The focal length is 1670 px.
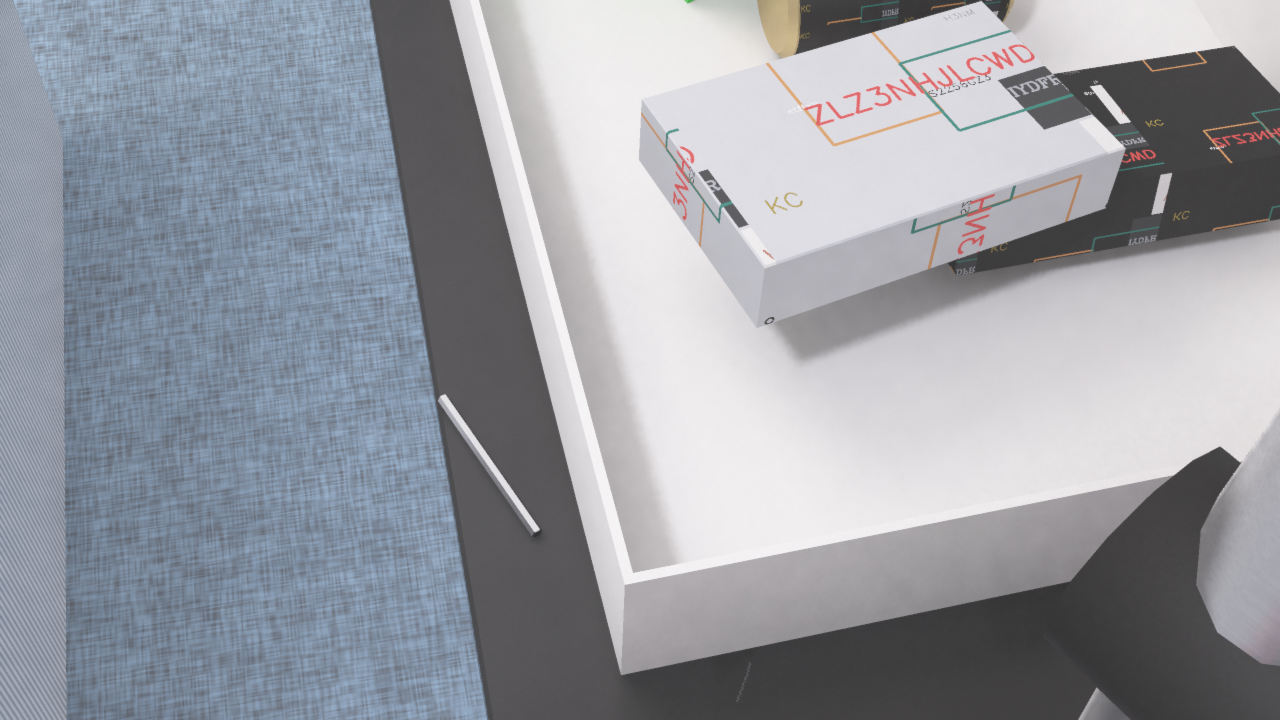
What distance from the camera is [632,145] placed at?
0.837 m

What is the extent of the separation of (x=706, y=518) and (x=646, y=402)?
6.5 cm

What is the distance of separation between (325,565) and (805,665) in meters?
1.002

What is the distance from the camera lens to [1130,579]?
1.480 feet

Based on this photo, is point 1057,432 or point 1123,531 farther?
point 1057,432

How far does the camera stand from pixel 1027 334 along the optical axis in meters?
0.773

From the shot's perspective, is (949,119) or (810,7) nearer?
(949,119)

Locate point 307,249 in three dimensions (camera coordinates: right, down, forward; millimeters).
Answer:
(-365, -121, 1834)

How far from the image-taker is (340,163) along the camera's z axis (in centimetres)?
191.1

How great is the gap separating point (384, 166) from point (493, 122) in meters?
1.154

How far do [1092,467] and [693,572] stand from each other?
21.5 centimetres

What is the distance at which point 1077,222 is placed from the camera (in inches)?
30.12

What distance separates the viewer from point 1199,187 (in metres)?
0.769

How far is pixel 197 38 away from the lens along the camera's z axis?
6.646 feet

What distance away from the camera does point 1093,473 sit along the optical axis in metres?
0.729

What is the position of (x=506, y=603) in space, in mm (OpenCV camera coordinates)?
(-55, 100, 687)

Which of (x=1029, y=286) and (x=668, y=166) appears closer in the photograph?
(x=668, y=166)
